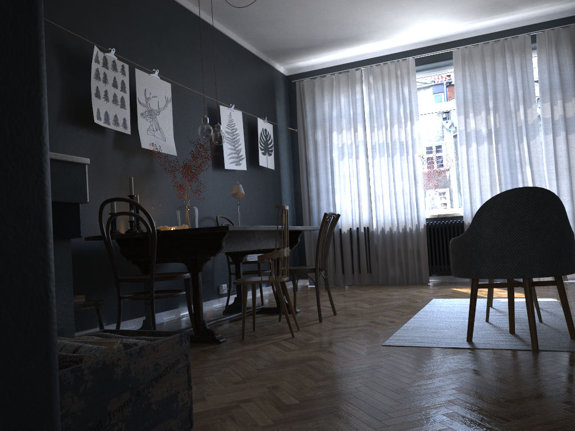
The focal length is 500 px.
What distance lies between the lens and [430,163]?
640 centimetres

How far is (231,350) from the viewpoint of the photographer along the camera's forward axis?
9.46 ft

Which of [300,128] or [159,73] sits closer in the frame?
[159,73]

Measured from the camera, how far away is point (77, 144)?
3.51 metres

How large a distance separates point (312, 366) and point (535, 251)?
4.08 ft

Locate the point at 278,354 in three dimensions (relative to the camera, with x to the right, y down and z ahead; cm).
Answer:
(-5, 71, 269)

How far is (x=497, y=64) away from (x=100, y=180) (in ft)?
15.0

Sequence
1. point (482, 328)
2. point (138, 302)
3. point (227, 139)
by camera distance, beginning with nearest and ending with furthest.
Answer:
point (482, 328), point (138, 302), point (227, 139)

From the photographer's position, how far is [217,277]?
5.04 meters

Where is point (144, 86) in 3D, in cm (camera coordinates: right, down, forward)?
(-117, -112, 407)

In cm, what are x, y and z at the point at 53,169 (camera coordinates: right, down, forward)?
(-83, -19, 176)

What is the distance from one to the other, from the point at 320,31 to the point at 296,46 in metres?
0.48

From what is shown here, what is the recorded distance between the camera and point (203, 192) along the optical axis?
491 cm

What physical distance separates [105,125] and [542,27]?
496cm

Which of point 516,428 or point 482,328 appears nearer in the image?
point 516,428

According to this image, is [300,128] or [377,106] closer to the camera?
[377,106]

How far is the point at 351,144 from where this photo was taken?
646 centimetres

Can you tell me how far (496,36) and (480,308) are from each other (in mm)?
3651

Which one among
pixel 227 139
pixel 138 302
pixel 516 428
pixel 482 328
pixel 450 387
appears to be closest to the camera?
pixel 516 428

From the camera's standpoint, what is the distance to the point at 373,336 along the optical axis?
304cm

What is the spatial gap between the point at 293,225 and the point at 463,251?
4300mm

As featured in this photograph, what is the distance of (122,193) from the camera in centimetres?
388

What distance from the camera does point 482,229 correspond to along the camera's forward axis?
257 centimetres
